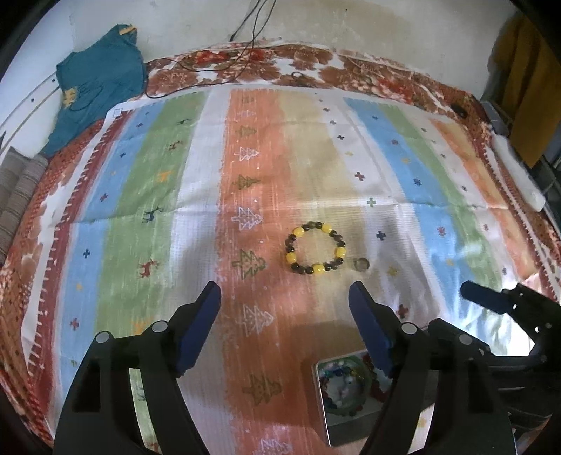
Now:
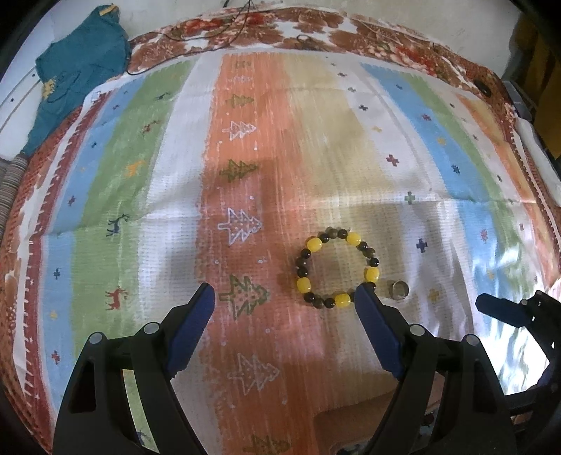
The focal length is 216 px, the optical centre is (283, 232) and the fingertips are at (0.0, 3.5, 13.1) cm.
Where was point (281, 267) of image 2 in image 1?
[275, 246]
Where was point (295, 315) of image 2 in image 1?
[285, 278]
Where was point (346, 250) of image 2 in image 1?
[321, 236]
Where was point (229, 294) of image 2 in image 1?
[239, 262]
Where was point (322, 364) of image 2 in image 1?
[305, 315]
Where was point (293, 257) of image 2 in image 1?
[284, 239]
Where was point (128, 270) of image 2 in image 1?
[161, 247]
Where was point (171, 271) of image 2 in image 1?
[196, 247]
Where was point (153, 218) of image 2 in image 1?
[183, 211]
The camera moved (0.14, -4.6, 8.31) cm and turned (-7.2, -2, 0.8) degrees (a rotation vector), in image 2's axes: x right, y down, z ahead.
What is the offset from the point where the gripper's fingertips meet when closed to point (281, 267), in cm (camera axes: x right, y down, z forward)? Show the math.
Match in image 1: (275, 246)
Lens distortion: small
Corrected for the turn = (275, 246) rotated by (7.2, 2, -0.8) degrees = (283, 219)
Shift in y = 219 − 267 = -48 px
Pixels from centre = 219 − 232 = -13 px
Depth = (focal length × move down − pixels from centre × move ahead) / shift = (216 × (-4.6) − (-13) × 8.31) / (-48) = (-993.6 − (-108.03)) / (-48) = -885.57 / (-48) = 18.4 cm
Right of the camera = (x − centre x) × depth / focal length = (281 − 283) × 18.4 / 216 = -0.2 cm
Down from the camera = (y − centre y) × depth / focal length = (267 − 232) × 18.4 / 216 = 3.0 cm
Offset = (right, down, depth) − fingertips = (-0.2, 3.0, 18.4) − (0.0, 3.5, 13.1) = (-0.2, -0.5, 5.3) cm
If I closed now, would that point be between the fingertips? no
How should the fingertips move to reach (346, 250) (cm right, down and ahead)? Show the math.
Match in image 1: (321, 236)
Lens distortion: small
Corrected for the turn = (321, 236) rotated by (7.2, 2, -0.8) degrees = (329, 208)
Shift in y = 208 − 250 = -42 px
Pixels from centre = 208 − 232 = -24 px
Depth = (focal length × move down − pixels from centre × move ahead) / shift = (216 × (-4.6) − (-24) × 8.31) / (-42) = (-993.6 − (-199.44)) / (-42) = -794.16 / (-42) = 18.9 cm
Right of the camera ≈ 5.6 cm
Down from the camera ≈ 1.7 cm
Offset = (right, down, depth) − fingertips = (5.6, 1.7, 18.9) − (0.0, 3.5, 13.1) = (5.6, -1.8, 5.8) cm
If I closed now, would that point be between the fingertips? no
